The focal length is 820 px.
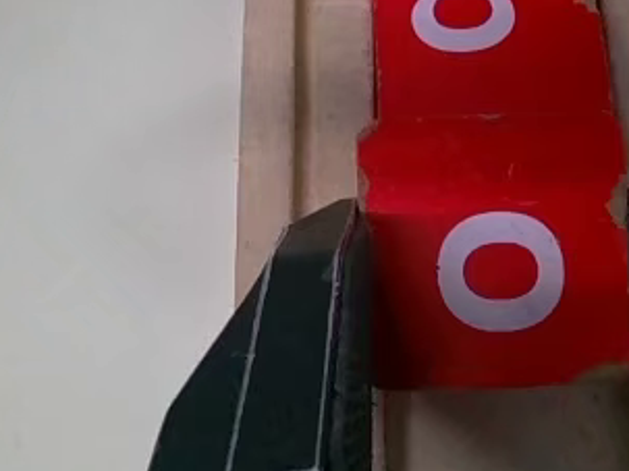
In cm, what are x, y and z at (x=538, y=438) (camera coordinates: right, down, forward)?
(2.5, 2.3, 9.3)

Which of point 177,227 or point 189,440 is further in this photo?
point 177,227

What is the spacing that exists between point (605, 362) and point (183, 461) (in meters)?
0.05

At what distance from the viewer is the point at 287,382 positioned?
2.68 inches

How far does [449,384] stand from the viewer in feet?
0.31

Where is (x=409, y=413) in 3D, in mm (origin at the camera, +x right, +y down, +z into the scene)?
(11, 20, 96)

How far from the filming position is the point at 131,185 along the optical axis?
12.4 centimetres

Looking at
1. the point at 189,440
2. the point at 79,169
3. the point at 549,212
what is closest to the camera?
the point at 189,440

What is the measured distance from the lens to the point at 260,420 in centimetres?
6.6

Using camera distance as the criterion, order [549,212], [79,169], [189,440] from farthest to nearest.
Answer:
1. [79,169]
2. [549,212]
3. [189,440]

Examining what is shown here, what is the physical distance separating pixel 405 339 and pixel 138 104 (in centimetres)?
5.9

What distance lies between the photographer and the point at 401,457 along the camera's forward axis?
0.10 m

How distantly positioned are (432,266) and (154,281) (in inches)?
1.79

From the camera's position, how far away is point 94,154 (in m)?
0.12

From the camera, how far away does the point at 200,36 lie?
0.426 ft

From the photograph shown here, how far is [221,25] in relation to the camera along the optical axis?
0.426ft

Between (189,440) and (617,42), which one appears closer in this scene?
(189,440)

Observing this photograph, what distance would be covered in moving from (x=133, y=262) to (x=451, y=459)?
54 mm

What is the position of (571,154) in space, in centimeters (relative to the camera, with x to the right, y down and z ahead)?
(3.0, -0.9, 9.3)

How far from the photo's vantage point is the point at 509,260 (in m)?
0.09

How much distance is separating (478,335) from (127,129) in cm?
6.4
